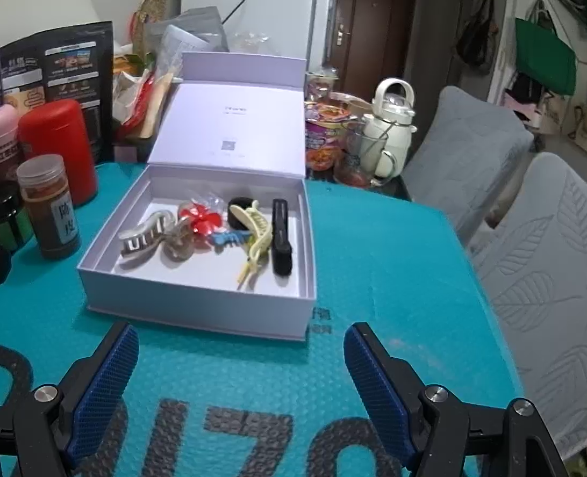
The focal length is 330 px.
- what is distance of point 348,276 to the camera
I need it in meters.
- Approximately 0.393 m
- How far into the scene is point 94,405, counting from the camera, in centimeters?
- Approximately 6.9 cm
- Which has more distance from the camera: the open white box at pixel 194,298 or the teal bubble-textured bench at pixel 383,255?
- The teal bubble-textured bench
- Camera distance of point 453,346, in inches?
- Approximately 12.9 in
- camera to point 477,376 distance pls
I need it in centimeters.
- Approximately 29.7 cm
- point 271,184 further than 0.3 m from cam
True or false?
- True
